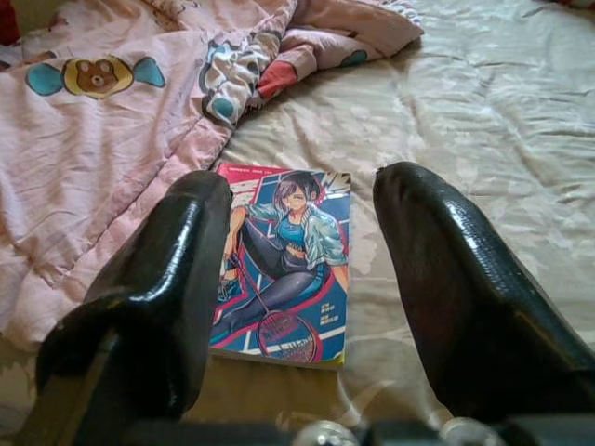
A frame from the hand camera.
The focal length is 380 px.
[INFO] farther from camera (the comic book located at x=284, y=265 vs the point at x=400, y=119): The point at x=400, y=119
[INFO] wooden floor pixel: Can't see any wooden floor
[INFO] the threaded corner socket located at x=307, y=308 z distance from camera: Not in view
